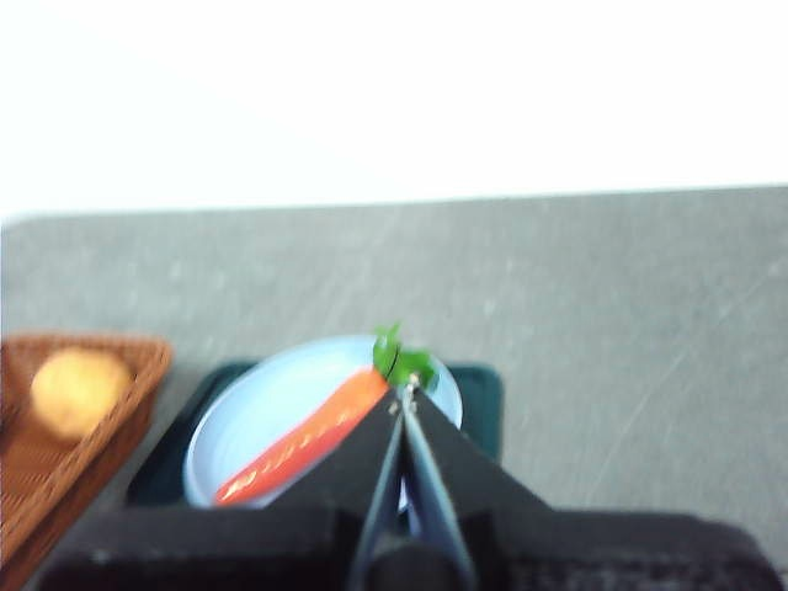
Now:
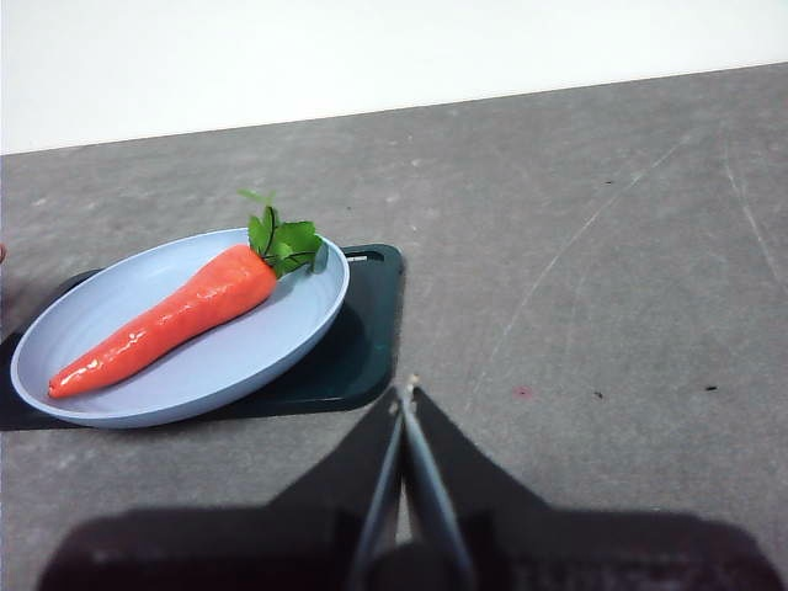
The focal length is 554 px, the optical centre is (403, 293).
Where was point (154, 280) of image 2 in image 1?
[288, 383]
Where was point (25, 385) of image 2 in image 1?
[200, 492]
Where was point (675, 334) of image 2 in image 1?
[753, 505]
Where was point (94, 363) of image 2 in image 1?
[253, 476]
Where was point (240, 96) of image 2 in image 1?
[348, 177]
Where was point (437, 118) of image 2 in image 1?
[529, 213]
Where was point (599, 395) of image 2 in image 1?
hidden
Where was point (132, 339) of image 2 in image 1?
[282, 457]
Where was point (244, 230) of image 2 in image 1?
[364, 342]
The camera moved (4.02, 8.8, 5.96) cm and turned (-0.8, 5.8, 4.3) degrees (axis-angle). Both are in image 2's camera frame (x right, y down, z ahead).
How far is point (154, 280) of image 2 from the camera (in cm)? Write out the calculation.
Match in image 1: (288, 383)
Lens distortion: small
Corrected for the turn = (288, 383) rotated by (0.8, -5.8, -4.3) degrees = (235, 388)
Shift in y = 388 − 280 = 108 px
Pixels from centre = 388 − 293 = 95 px
Depth = (focal length × move down − pixels from centre × move ahead) ÷ shift = (554 × 8.8 − 95 × 5.96) ÷ 108 = (4875.2 − 566.2) ÷ 108 = 4309 ÷ 108 = 39.9 cm
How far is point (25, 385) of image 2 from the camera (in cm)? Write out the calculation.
Match in image 1: (200, 492)
Lens distortion: small
Corrected for the turn = (200, 492) rotated by (0.8, -5.8, -4.3) degrees = (151, 509)
Shift in x = 151 − 25 = 126 px
Pixels from centre = 151 − 403 = -252 px
Depth = (focal length × move right − pixels from centre × move ahead) ÷ shift = (554 × 4.02 − (-252) × 5.96) ÷ 126 = (2227.08 − (-1501.92)) ÷ 126 = 3729 ÷ 126 = 29.6 cm
